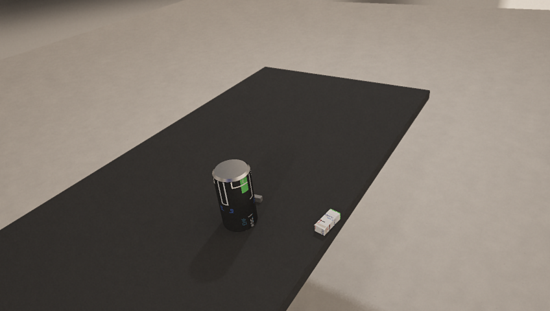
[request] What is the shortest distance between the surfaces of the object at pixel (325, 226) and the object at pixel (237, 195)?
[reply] ~109 mm.
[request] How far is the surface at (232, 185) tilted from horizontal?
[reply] ~90°.
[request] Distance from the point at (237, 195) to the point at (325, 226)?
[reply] ~164 mm.
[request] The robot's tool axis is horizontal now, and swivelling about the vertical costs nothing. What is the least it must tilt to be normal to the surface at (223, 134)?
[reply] ~90°.
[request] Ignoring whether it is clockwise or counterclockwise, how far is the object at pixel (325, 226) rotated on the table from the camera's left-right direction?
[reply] ~50°.
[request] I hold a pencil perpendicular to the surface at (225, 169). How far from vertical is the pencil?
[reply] ~0°.
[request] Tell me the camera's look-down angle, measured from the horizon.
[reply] ~33°.
